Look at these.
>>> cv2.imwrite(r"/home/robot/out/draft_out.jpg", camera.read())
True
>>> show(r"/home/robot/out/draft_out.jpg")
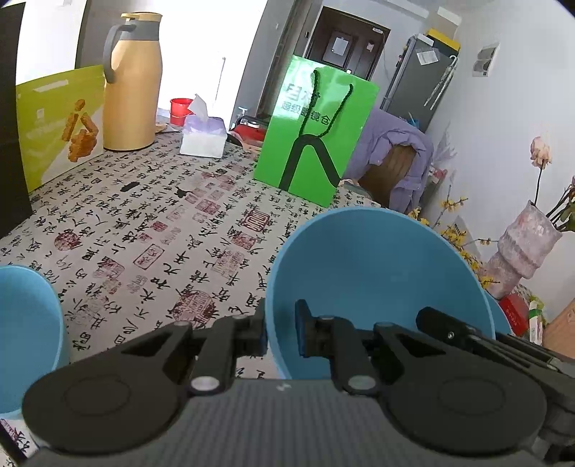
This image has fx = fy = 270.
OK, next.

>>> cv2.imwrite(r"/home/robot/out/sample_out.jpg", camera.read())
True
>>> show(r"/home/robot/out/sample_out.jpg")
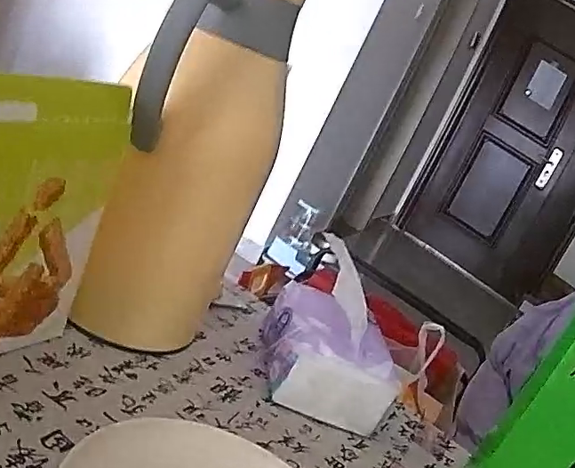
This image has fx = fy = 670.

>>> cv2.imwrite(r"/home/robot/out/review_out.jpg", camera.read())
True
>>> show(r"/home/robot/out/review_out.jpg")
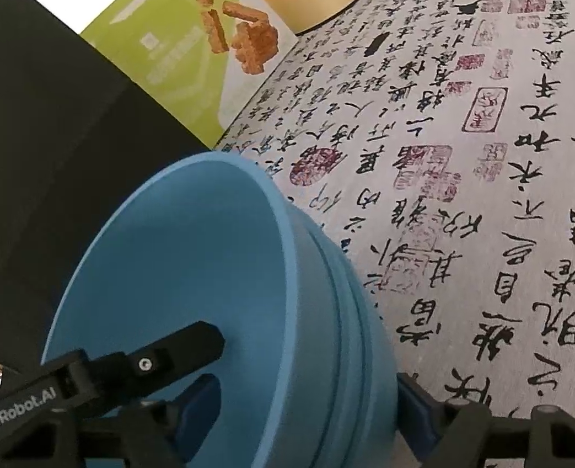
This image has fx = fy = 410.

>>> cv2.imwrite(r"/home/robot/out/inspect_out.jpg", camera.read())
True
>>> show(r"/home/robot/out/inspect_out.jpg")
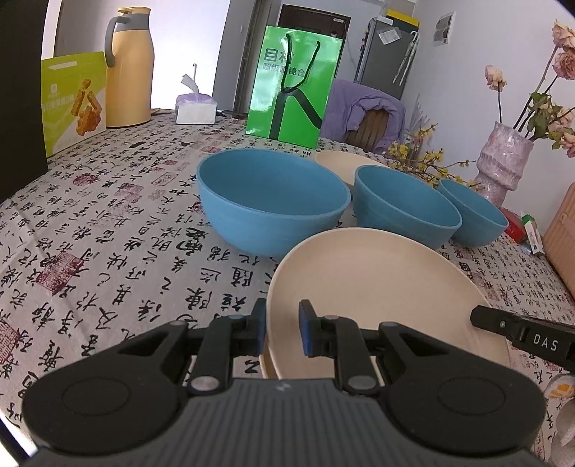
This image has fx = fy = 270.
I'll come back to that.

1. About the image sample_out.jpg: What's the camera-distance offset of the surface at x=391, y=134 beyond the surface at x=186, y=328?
12.4 ft.
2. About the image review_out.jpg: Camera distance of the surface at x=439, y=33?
1.1 ft.
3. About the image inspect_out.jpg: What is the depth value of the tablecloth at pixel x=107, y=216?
0.9 ft.
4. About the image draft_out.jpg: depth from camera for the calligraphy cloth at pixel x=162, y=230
1.3 ft.
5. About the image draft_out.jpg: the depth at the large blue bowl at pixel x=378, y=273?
0.6 ft.
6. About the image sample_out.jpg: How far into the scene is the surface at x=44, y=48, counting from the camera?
11.3 ft.
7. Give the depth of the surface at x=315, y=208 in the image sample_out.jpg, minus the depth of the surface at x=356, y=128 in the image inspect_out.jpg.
7.5 ft.
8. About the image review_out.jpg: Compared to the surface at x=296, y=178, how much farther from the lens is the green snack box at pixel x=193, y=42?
0.3 ft.
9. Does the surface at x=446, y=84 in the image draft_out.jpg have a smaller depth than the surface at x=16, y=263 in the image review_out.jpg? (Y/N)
N.
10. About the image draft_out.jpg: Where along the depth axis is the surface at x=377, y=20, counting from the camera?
10.9 ft.
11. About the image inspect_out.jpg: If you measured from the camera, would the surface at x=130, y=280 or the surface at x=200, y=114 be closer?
The surface at x=130, y=280.
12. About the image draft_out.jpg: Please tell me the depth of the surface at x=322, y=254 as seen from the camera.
0.6 ft.
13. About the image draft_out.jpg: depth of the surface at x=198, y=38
7.4 ft.
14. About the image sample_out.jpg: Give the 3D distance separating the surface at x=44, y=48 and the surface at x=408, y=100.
7.5 ft.
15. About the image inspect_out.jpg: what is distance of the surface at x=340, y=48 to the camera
1.6 ft.
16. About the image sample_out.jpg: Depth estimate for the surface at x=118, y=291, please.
1.7 ft.
